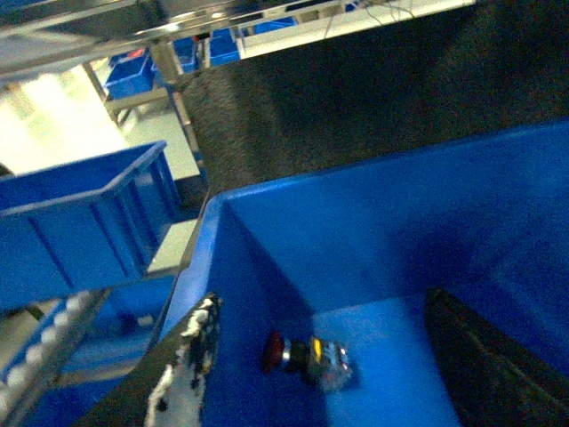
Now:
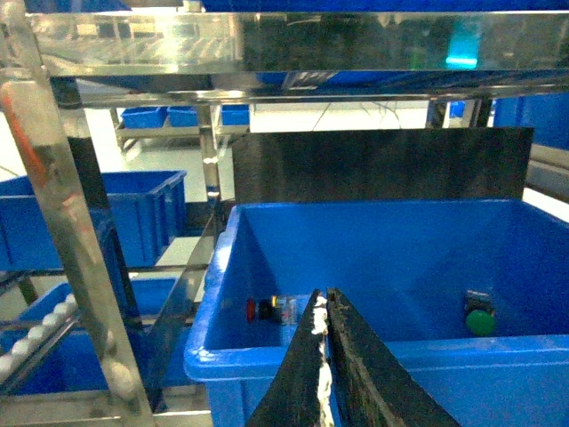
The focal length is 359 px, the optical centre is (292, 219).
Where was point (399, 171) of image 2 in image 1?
[485, 82]
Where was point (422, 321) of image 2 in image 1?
[555, 333]
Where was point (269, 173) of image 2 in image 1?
[258, 132]
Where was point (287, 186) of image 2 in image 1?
[292, 147]
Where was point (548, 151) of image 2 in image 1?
out of view
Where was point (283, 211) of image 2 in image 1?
[292, 192]
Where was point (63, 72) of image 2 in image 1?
out of view
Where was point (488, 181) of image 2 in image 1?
out of view
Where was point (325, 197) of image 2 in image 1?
[360, 153]
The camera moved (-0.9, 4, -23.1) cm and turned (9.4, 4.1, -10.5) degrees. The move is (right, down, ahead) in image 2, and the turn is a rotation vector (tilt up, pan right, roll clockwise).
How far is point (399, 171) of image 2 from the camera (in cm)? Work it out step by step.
In image 1: (485, 82)
Lens distortion: small
Corrected for the turn = (485, 82) rotated by (-9.4, -4.1, 10.5) degrees = (461, 181)
Disparity in x = 461 − 399 = 62 px
Pixels from centre = 461 − 292 = 169 px
Depth = (focal length × move right − pixels from centre × move ahead) / disparity = (359 × (-0.9) − 169 × (-23.1)) / 62 = (-323.1 − (-3903.9)) / 62 = 3580.8 / 62 = 57.8 cm
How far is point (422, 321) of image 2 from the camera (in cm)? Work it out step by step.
In image 1: (555, 333)
Lens distortion: small
Corrected for the turn = (555, 333) rotated by (-9.4, -4.1, 10.5) degrees = (505, 441)
Disparity in y = 441 − 321 = 120 px
Pixels from centre = 441 − 219 = 222 px
Depth = (focal length × move down − pixels from centre × move ahead) / disparity = (359 × 4 − 222 × (-23.1)) / 120 = (1436 − (-5128.2)) / 120 = 6564.2 / 120 = 54.7 cm
